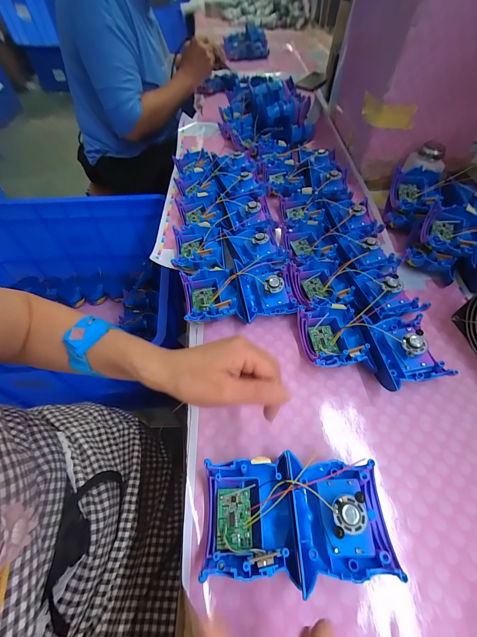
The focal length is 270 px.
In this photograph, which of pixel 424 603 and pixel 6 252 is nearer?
pixel 424 603

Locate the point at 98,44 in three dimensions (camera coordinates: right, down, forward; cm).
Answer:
(-32.9, -64.6, 64.0)

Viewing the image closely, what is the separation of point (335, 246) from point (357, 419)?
0.250 m

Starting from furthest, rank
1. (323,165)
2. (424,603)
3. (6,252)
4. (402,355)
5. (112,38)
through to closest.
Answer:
1. (6,252)
2. (112,38)
3. (323,165)
4. (402,355)
5. (424,603)

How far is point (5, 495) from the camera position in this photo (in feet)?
0.623

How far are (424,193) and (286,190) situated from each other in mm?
231

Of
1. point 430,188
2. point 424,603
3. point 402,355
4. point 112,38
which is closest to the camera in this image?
point 424,603

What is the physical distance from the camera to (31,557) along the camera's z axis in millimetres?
206

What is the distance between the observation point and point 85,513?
324mm

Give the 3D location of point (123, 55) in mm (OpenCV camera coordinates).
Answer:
(-280, -640, 661)

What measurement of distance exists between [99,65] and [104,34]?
0.198 feet

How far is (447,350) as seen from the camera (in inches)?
14.10

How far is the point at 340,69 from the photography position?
0.598 meters

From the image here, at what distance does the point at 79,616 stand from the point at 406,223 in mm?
706

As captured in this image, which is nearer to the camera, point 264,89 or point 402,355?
point 402,355

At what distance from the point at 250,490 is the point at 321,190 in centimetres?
49.3

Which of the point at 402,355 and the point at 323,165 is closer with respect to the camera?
the point at 402,355

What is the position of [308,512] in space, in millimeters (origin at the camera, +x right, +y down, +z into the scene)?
(64, 177, 248)

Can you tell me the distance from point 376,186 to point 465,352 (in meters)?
0.376

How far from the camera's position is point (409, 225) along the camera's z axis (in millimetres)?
472

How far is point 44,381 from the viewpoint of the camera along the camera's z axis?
1.786 feet

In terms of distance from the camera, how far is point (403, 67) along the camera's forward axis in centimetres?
41.4

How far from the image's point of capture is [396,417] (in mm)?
309
